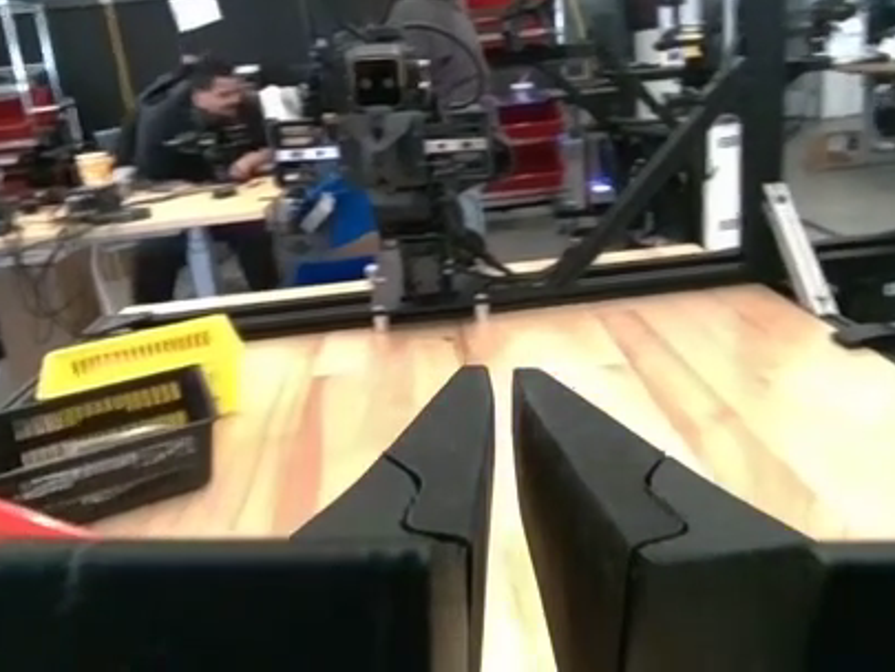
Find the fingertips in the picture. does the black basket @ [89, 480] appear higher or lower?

The black basket @ [89, 480] is lower in the picture.

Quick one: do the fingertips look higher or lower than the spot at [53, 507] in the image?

The fingertips are higher in the image.

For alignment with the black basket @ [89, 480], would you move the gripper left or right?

Left.

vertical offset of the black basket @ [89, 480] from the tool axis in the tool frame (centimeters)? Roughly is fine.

Shift 21 cm down.

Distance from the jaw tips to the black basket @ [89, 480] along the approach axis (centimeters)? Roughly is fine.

Around 28 cm forward.

